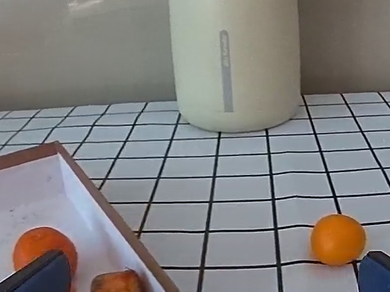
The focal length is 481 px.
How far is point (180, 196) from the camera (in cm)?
37.5
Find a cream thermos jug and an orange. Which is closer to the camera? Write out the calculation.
Cream thermos jug: pixel (235, 20), depth ≈ 43.2 cm
Orange: pixel (338, 240), depth ≈ 26.9 cm
Depths: 26.9 < 43.2
Answer: orange
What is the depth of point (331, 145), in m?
0.438
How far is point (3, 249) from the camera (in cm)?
30.9
